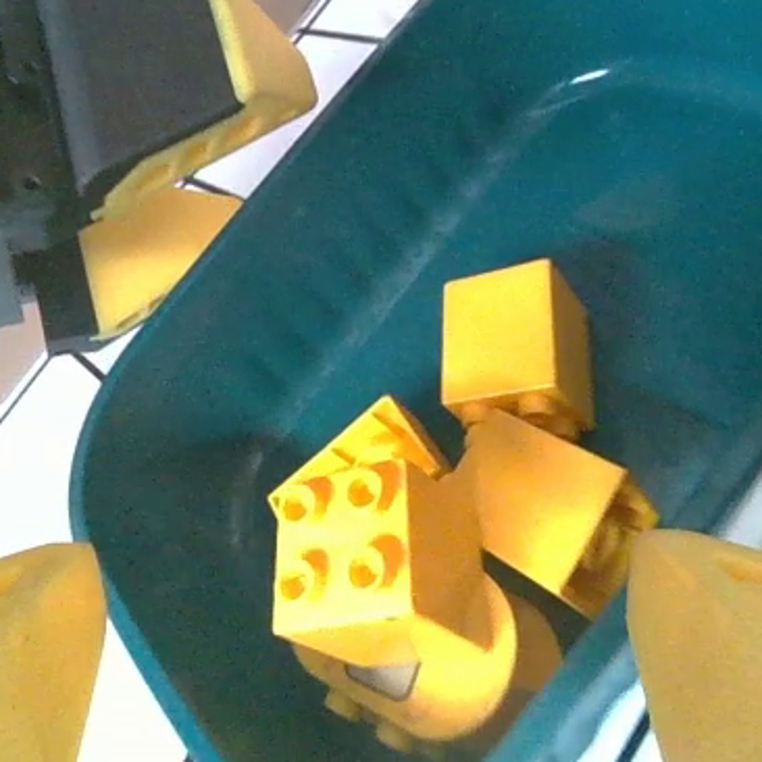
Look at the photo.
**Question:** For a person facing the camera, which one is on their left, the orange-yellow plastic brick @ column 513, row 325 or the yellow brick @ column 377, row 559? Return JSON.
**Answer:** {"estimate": "the orange-yellow plastic brick"}

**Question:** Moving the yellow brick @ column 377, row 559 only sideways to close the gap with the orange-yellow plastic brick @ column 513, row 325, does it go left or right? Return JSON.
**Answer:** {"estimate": "right"}

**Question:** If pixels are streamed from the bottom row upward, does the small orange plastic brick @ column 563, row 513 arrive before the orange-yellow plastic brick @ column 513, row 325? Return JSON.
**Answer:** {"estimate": "yes"}

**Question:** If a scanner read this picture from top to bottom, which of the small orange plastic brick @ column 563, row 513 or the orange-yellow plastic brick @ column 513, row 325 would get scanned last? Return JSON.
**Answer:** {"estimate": "the small orange plastic brick"}

